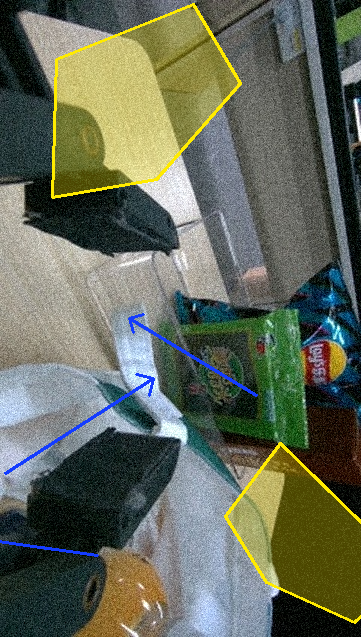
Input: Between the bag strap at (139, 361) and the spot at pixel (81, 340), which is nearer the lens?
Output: The bag strap at (139, 361).
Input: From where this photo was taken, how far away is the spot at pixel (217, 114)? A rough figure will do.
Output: 209 centimeters.
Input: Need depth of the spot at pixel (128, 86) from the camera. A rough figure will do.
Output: 37 centimeters.
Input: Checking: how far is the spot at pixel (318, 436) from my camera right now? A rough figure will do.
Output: 29 centimeters.
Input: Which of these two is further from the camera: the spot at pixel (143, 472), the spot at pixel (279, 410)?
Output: The spot at pixel (279, 410).
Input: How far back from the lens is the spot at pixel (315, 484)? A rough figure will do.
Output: 129 centimeters.
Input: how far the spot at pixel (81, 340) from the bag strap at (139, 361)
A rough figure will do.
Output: 11 centimeters.
